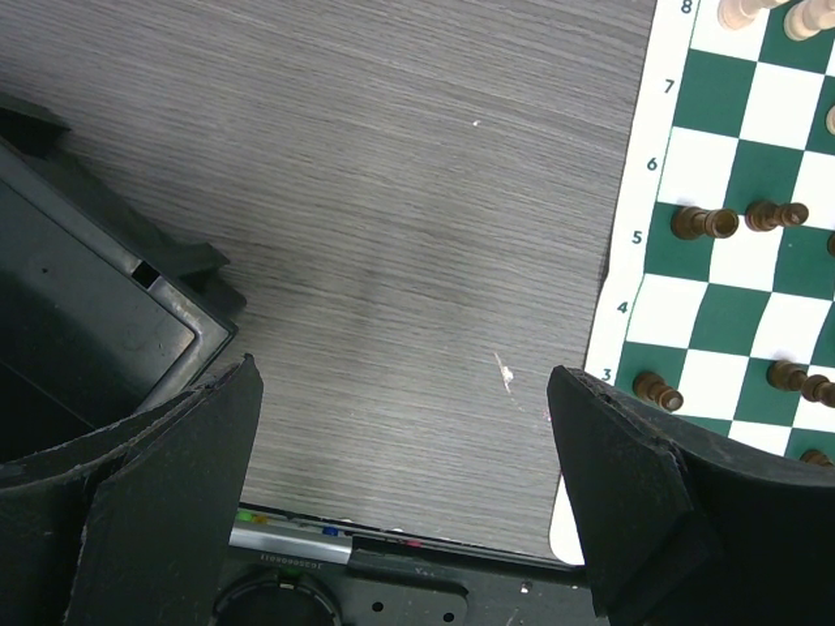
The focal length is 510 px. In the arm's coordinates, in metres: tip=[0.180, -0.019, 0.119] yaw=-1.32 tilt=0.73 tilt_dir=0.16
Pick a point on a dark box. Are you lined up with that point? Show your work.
Dark box: at (78, 326)
Where the gripper would land if lowered vertically: (391, 320)
Error right in the picture ≈ -0.149 m
Error up in the picture ≈ 0.000 m
Picture right, in the arm's axes = (cos(yaw), sin(yaw)) = (cos(-1.32), sin(-1.32)) = (0.248, -0.969)
Picture up, in the arm's axes = (-sin(yaw), cos(yaw)) = (0.969, 0.248)
Move = error right × picture right + error up × picture up = -0.149 × (0.248, -0.969) + 0.000 × (0.969, 0.248) = (-0.037, 0.144) m
New position = tip + move = (0.180, -0.019) + (-0.037, 0.144) = (0.143, 0.125) m
Length of the move = √((-0.037)² + 0.144²) = 0.149 m
Lined up (within 0.02 m)? 0.149 ≥ 0.02, so no
